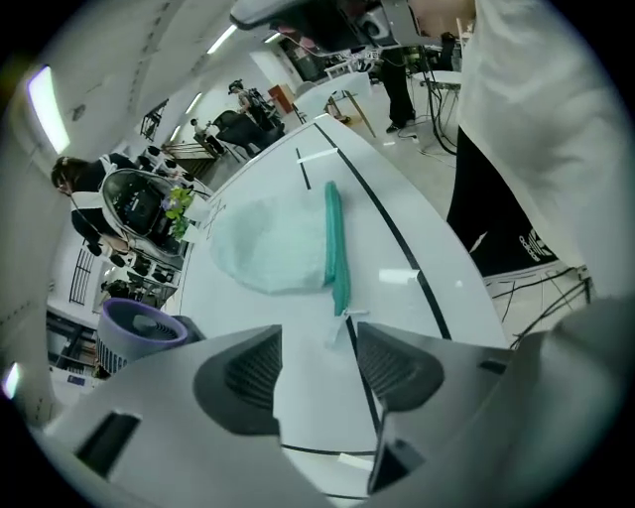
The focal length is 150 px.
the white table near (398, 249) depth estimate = 0.14 meters
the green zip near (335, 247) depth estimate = 0.16 meters
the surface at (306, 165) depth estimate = 0.26 meters
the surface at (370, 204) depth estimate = 0.17 meters
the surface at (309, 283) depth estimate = 0.17 meters
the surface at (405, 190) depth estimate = 0.15 meters
